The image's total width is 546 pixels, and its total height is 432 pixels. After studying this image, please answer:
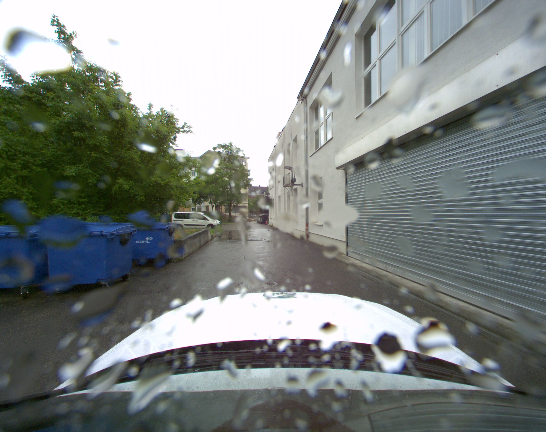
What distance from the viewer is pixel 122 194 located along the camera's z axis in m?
8.83

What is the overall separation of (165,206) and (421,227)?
11.2 meters

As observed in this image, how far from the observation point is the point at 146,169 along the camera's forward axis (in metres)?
8.68

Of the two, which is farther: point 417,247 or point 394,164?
point 394,164

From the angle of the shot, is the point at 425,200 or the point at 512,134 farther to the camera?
the point at 425,200

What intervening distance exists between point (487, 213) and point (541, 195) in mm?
614

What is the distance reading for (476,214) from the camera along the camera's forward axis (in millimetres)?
3414

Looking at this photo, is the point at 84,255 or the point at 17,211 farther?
the point at 17,211

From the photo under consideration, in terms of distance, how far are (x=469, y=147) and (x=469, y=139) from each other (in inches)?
4.9

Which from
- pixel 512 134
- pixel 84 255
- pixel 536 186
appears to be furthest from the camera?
pixel 84 255

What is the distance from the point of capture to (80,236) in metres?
4.06

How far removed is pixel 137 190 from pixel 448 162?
10.4 meters

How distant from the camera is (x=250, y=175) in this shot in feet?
133

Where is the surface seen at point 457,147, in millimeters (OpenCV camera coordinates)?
(3243, -1189, 3675)

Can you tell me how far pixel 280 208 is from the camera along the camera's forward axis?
20671 millimetres

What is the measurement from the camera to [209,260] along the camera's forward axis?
695cm

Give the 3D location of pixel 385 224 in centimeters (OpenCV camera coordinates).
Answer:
(293, 25, 550)

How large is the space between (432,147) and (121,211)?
11597 millimetres

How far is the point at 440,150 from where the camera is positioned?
4003 mm

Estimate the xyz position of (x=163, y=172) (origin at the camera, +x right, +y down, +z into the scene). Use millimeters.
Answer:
(-5887, -2151, 10589)

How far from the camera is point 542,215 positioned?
2629mm

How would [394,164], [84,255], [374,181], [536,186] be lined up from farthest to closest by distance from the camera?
1. [374,181]
2. [394,164]
3. [84,255]
4. [536,186]

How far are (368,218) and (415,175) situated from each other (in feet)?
6.65
